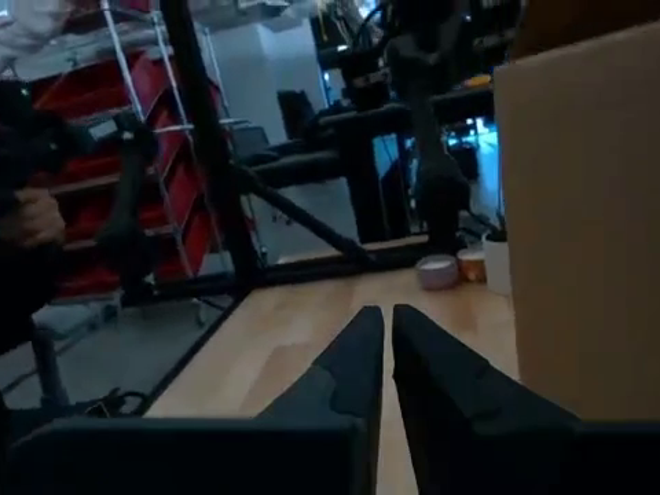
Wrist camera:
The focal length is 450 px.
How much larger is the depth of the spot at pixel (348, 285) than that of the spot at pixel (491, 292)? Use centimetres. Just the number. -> 15.4
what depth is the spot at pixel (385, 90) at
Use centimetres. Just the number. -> 50.1
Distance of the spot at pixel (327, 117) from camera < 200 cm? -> Yes.
